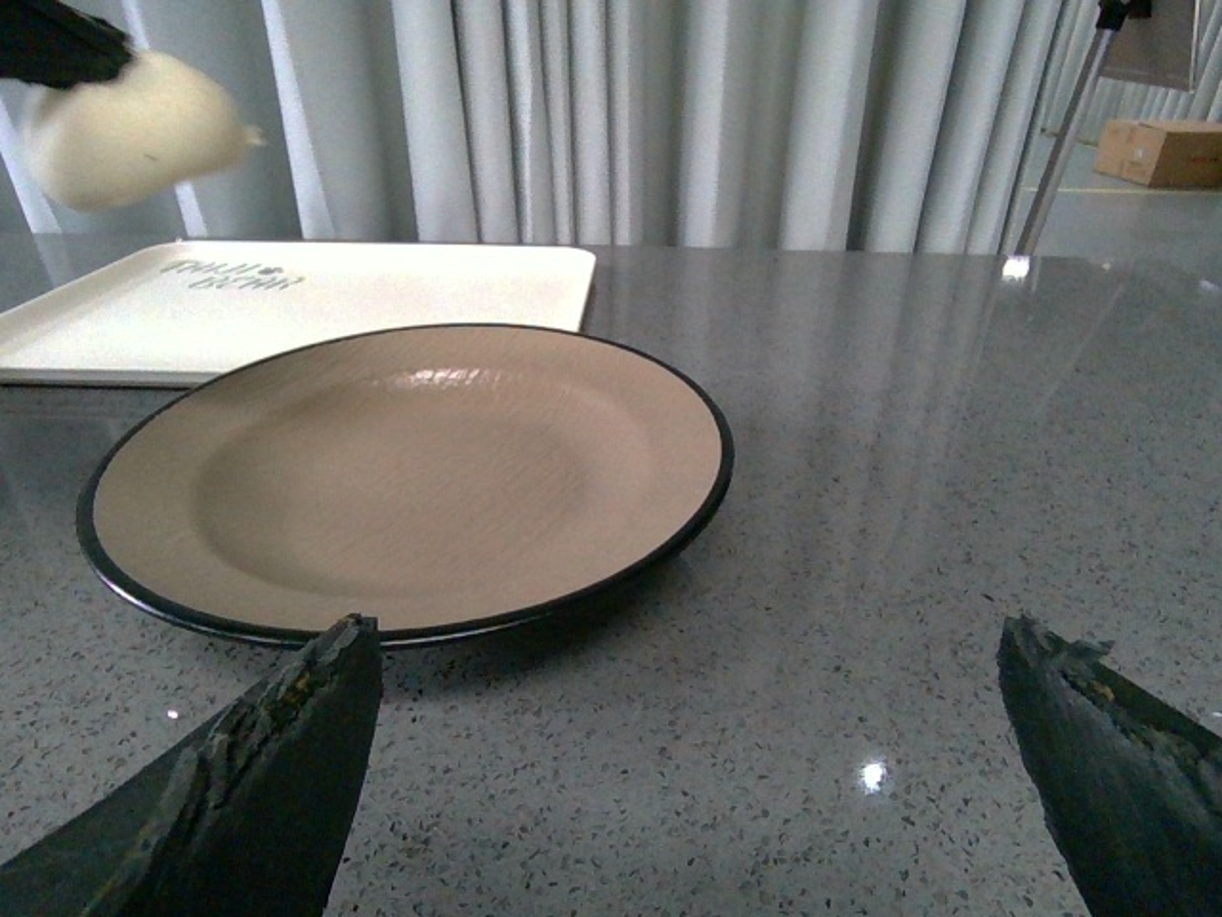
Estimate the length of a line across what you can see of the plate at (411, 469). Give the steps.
Physical size ≈ 21.3 cm
Edge pixels: (78, 530), (733, 441)
Size in the image = √((733 − 78)² + (530 − 441)²) = 661 px
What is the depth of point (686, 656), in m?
0.249
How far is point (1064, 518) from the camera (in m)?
0.323
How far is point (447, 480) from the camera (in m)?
0.313
